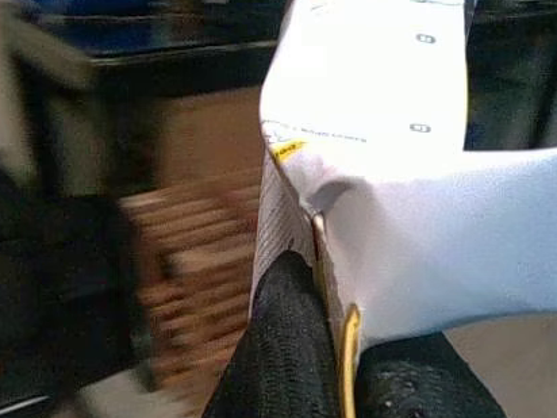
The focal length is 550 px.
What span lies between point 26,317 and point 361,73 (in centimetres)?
81.5

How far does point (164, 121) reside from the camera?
93.3cm

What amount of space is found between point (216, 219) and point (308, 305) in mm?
819

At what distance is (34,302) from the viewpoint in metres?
0.811

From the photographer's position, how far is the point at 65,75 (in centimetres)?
92.4

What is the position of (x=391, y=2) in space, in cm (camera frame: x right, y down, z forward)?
(2.3, -4.1, 11.2)

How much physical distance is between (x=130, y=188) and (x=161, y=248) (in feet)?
0.539

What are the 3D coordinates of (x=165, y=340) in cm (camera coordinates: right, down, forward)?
(-21.0, 24.4, 101.6)

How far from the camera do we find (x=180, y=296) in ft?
3.219

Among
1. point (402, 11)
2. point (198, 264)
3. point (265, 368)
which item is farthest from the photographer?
point (198, 264)

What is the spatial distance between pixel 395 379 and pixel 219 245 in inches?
30.25

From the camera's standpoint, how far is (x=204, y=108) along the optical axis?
0.965 m

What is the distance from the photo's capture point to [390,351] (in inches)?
2.50

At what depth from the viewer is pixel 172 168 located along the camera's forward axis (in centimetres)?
97.3

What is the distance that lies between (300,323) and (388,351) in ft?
0.035

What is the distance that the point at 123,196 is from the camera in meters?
0.931

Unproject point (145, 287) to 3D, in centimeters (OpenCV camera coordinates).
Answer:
(-23.9, 14.1, 98.4)

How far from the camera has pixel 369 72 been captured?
0.100 metres

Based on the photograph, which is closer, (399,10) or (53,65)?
(399,10)

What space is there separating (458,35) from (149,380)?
108.5 cm

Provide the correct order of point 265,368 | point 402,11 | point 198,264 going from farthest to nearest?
point 198,264 > point 402,11 > point 265,368

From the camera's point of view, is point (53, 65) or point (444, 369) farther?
point (53, 65)

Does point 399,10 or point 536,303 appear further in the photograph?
point 399,10
